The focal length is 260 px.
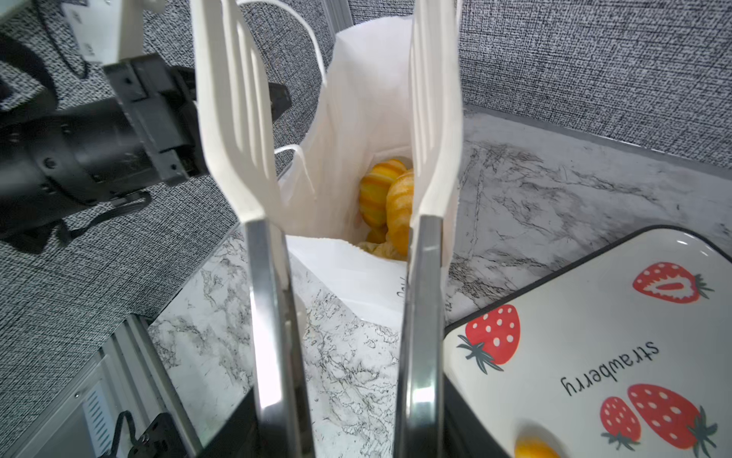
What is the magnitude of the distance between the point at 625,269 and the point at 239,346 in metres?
0.557

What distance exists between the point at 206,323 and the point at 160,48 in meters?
0.431

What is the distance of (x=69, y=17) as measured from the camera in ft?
0.491

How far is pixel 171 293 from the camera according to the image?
1.876ft

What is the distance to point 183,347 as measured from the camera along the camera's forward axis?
45.2 centimetres

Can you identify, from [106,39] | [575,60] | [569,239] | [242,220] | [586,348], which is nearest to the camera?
[242,220]

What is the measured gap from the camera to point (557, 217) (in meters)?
0.378

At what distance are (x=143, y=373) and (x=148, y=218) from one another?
25.9cm

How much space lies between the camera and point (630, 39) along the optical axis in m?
0.341

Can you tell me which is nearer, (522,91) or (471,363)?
(471,363)

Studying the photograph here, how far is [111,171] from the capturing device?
15.6 cm

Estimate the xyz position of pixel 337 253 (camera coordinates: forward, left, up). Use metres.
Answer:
(0.159, 0.011, -0.019)

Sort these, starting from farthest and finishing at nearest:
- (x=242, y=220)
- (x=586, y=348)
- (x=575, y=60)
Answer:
(x=575, y=60) → (x=586, y=348) → (x=242, y=220)

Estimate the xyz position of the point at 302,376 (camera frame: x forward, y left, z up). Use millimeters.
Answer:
(64, 13, -37)

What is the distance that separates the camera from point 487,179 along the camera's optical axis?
0.439 meters

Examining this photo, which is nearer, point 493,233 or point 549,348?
point 549,348

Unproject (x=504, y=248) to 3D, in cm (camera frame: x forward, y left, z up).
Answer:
(37.8, -22.2, -3.9)

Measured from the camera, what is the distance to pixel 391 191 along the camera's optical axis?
0.873 ft

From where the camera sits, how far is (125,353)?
1.574ft

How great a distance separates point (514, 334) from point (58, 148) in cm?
44.5

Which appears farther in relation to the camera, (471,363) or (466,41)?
(466,41)

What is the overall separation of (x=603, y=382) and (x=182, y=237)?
70.2 cm

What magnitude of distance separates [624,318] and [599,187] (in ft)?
0.594
